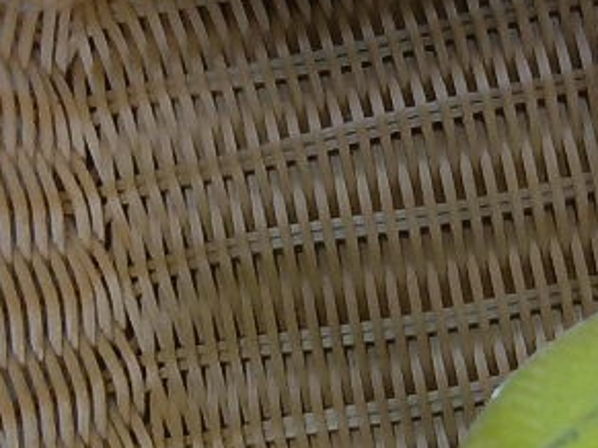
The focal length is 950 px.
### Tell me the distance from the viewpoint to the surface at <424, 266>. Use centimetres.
The depth is 23.5 centimetres.

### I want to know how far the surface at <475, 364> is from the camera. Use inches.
Looks like 9.1 inches.

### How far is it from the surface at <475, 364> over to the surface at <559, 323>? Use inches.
roughly 0.9 inches

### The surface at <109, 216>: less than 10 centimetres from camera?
no

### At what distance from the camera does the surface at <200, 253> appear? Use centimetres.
Estimated at 24.2 centimetres.

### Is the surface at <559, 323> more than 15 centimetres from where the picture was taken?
yes

